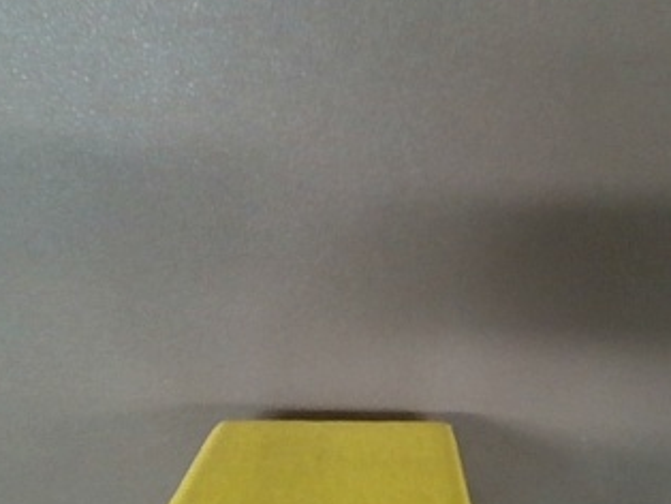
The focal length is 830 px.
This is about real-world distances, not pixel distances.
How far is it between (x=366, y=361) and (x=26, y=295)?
76 mm

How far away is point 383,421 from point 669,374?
63 mm

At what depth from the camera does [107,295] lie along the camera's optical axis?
0.184 metres

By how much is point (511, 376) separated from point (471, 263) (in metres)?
0.027

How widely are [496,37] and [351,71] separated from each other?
3.1 cm

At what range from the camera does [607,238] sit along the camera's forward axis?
0.566ft

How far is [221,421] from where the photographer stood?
0.609 ft

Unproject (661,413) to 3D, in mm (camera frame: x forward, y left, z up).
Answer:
(176, -72, -36)

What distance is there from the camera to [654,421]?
17.7cm

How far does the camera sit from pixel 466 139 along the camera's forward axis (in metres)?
0.173

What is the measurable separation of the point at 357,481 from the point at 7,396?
0.089m

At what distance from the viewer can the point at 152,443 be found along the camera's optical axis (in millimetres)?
188

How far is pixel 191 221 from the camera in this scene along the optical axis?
0.180 metres

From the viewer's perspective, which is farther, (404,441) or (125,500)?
(125,500)

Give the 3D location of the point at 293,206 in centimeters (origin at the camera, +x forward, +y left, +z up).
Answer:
(17.8, 0.9, 1.0)

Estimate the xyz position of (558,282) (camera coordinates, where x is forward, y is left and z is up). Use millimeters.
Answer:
(175, -48, -7)

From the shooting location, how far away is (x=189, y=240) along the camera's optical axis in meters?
0.181

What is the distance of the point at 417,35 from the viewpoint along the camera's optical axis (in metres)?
0.171

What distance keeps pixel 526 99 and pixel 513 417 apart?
6.9 centimetres

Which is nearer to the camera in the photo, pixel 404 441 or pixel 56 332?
pixel 404 441
